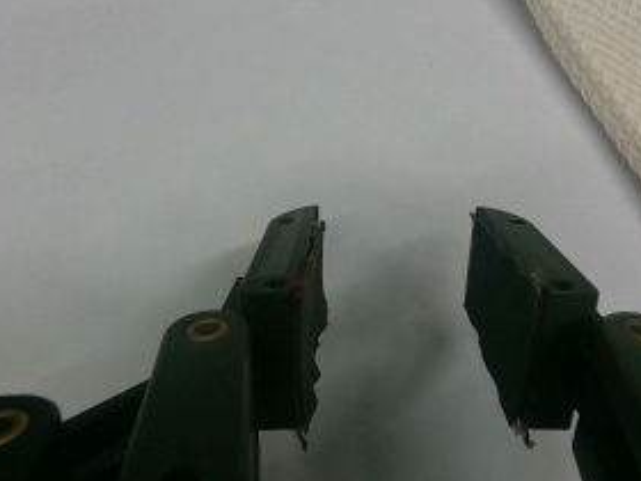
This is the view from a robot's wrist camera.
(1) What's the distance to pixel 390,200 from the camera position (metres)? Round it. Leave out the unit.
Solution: 0.13
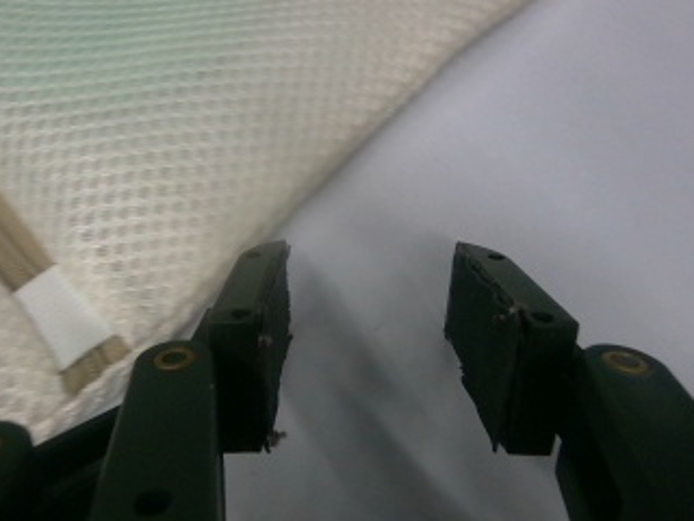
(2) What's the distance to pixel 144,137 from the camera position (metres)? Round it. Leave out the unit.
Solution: 0.13
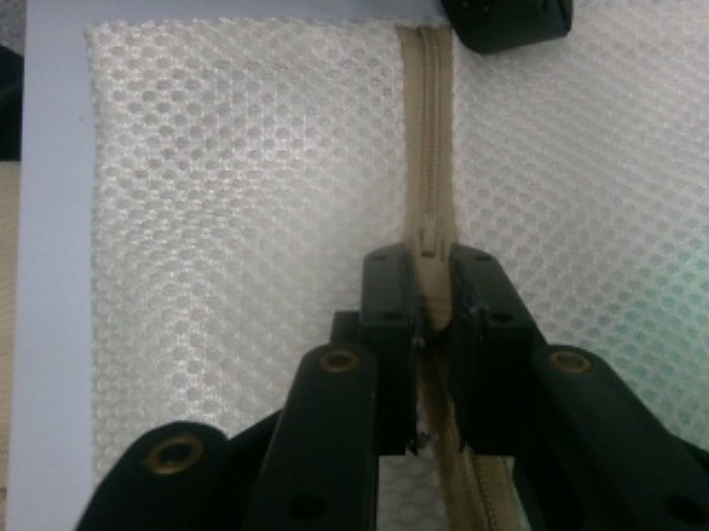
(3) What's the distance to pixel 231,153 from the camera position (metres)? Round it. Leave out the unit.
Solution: 0.12
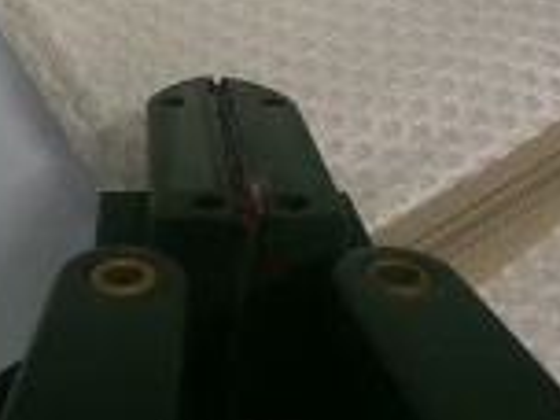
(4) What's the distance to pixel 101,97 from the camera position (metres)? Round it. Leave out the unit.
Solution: 0.11
